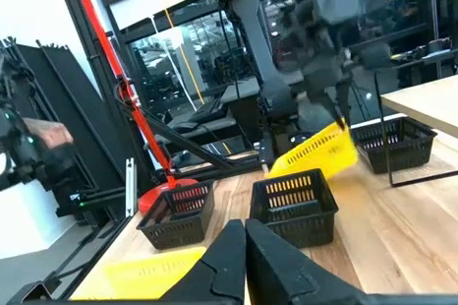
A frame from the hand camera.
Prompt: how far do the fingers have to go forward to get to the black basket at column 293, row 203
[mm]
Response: Estimated 376 millimetres.

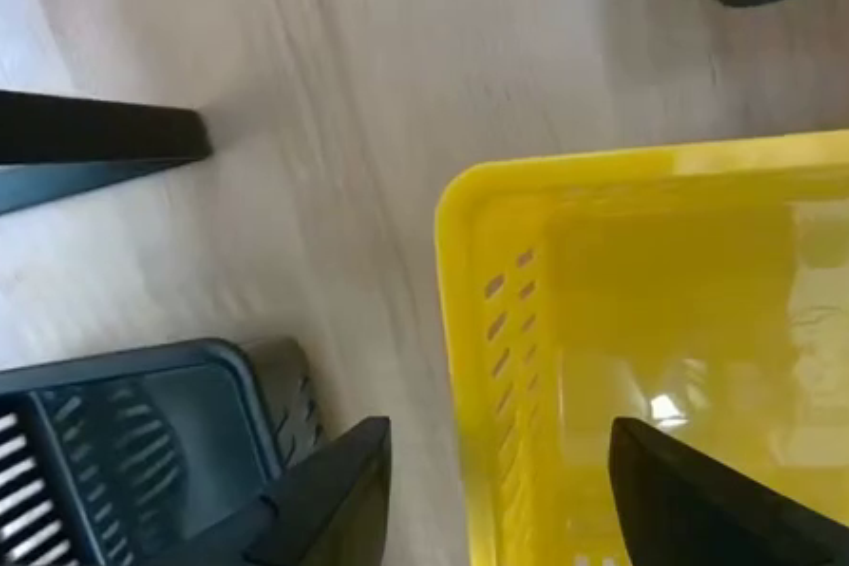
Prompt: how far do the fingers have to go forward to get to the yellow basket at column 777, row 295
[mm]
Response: Estimated 36 millimetres.

